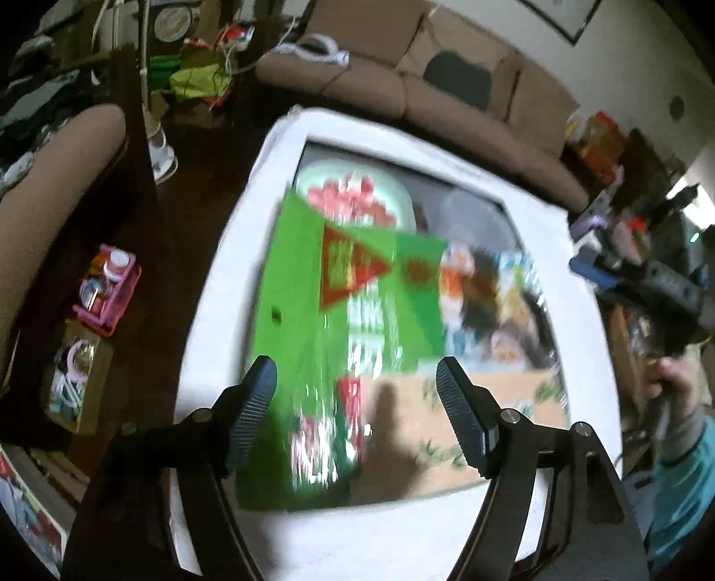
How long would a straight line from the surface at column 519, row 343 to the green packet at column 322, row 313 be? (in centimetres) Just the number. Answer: 18.1
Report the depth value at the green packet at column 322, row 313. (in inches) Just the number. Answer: 6.9
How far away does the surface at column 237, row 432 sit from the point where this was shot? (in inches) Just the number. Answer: 2.7
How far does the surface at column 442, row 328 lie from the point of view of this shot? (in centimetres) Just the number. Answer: 20.1
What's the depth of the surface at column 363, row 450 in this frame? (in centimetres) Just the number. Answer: 13.7
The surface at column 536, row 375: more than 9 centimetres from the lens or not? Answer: yep
